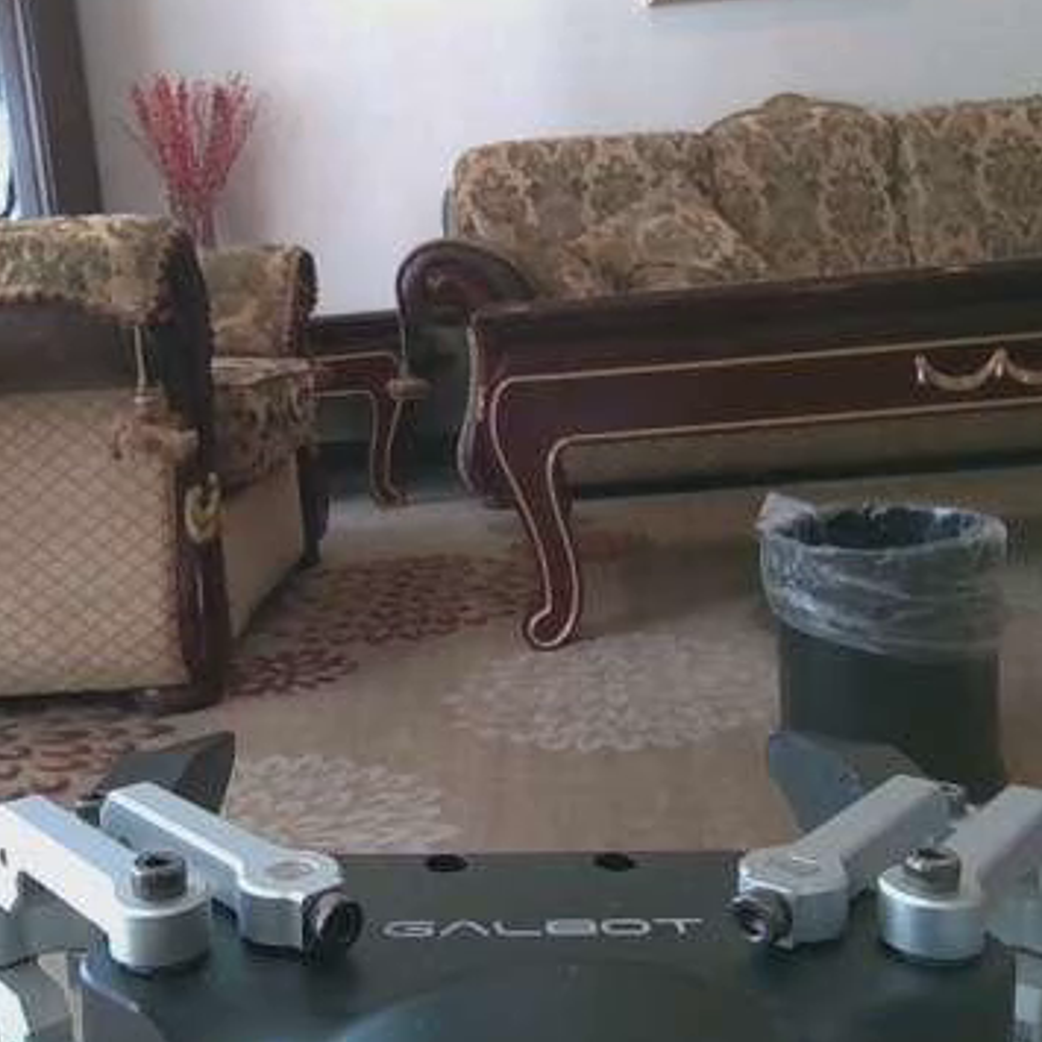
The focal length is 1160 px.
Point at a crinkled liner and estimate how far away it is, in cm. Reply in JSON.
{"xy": [899, 582], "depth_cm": 106.8}
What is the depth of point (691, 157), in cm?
331.1
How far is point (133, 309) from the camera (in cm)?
133.7
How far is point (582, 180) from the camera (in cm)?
331.2
